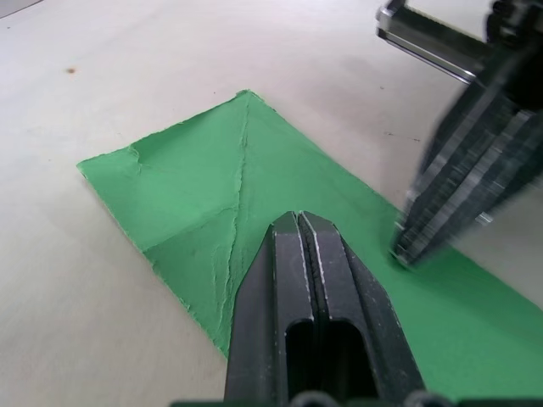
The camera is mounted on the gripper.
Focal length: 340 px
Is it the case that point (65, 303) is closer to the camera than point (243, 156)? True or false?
true
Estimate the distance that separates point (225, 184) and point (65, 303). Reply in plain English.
Straight line: 5.8 centimeters.
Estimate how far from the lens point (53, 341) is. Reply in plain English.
I'd say 9.4 centimeters.
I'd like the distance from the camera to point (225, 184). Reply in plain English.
I'd say 11.1 centimeters.
